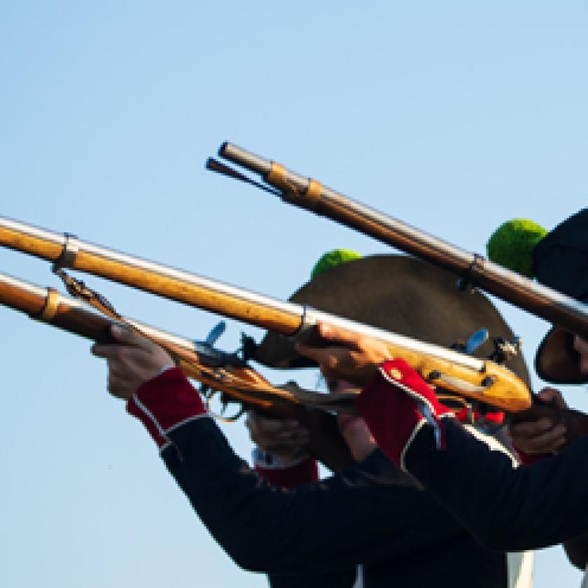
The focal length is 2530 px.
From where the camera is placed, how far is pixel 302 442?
12164mm

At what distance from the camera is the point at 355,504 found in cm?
1020

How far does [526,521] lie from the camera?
8.39m

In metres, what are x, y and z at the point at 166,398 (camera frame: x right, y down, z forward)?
(-0.51, 0.41, 10.01)

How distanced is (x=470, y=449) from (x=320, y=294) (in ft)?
13.4

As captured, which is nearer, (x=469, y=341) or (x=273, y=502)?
(x=273, y=502)

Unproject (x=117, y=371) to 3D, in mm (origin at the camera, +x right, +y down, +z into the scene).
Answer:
(-707, 311, 10141)

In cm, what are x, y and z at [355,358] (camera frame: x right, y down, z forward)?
(25, 26, 1031)

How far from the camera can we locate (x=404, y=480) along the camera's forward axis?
34.4 feet

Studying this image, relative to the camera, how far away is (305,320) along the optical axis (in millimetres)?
10687

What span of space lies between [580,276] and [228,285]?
220 centimetres

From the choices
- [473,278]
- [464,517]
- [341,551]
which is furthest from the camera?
[473,278]

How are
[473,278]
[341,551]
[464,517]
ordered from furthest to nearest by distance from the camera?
[473,278] > [341,551] > [464,517]

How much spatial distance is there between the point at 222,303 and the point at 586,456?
2.51m

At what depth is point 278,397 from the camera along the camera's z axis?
11.3 meters

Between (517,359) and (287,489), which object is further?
(517,359)

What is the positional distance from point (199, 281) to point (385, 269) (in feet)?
8.14

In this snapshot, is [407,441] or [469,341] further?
[469,341]

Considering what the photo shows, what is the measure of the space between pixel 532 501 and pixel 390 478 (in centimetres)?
212

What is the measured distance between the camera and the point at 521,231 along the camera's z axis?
42.9 feet

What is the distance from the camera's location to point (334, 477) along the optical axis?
10492mm

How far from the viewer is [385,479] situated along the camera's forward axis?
34.3ft

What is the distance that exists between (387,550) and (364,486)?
279 mm
